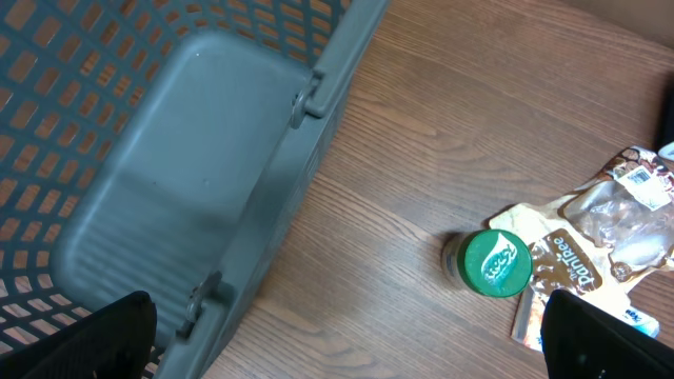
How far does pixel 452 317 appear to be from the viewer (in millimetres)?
398

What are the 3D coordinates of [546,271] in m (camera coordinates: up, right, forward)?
(-0.090, 0.231, 0.378)

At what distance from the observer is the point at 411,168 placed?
431 mm

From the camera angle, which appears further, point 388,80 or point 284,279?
point 388,80

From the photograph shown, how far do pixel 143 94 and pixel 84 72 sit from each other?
0.090 meters

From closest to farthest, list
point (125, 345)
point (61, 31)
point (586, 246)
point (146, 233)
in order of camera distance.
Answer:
point (125, 345) < point (61, 31) < point (586, 246) < point (146, 233)

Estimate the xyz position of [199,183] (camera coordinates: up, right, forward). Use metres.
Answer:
(0.008, -0.171, 0.422)

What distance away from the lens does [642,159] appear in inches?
16.02

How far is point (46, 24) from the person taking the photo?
0.283 m

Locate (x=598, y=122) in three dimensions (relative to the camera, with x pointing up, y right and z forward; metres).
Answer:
(0.087, 0.336, 0.437)

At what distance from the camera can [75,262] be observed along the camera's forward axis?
402mm

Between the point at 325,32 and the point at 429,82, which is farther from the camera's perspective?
the point at 429,82

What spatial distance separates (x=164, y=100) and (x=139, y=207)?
0.465 feet

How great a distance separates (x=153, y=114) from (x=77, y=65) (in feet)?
0.388

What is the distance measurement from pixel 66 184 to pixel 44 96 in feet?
0.356

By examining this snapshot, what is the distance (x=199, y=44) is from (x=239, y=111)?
110 millimetres

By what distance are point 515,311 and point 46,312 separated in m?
0.503

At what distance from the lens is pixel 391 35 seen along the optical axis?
1.529ft

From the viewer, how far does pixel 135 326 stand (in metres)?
0.083

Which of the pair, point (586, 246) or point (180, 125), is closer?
point (586, 246)

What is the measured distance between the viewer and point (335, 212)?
42.3 cm

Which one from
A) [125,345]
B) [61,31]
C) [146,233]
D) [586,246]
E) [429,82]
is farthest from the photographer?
[429,82]

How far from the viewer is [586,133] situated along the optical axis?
17.10 inches
